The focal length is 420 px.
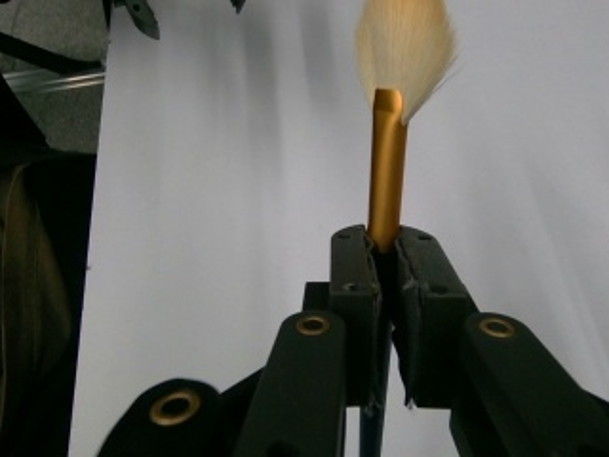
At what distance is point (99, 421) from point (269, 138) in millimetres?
202

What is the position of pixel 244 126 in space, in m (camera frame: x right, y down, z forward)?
(-0.043, -0.074, 0.306)

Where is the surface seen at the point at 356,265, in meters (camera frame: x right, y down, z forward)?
(0.011, 0.008, 0.086)

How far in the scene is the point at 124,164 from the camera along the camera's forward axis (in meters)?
0.306

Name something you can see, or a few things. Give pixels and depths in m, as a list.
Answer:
- brush (389, 160): 0.092 m

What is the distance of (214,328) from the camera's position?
24.7 centimetres

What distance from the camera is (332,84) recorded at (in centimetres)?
31.0

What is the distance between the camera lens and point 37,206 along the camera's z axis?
415 millimetres

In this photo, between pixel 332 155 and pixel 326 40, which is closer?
pixel 332 155

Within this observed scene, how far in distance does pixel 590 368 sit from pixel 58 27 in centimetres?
151.6

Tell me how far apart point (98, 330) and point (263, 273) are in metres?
0.104

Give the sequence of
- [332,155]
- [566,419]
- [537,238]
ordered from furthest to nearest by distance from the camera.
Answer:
[332,155], [537,238], [566,419]

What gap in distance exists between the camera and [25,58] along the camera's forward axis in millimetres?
1109

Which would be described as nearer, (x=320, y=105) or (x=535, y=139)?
(x=535, y=139)

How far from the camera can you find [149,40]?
0.355 meters

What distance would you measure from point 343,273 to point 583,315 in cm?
20.0

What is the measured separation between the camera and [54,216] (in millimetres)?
413

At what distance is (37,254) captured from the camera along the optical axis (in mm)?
390
